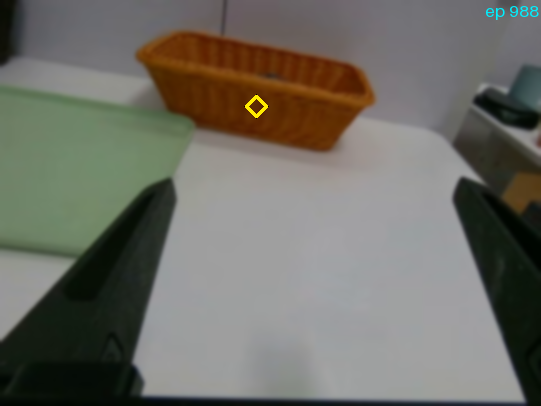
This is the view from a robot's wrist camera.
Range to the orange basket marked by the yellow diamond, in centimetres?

It's about 43.8 cm away.

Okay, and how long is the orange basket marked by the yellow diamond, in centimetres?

Somewhere around 25.8 cm.

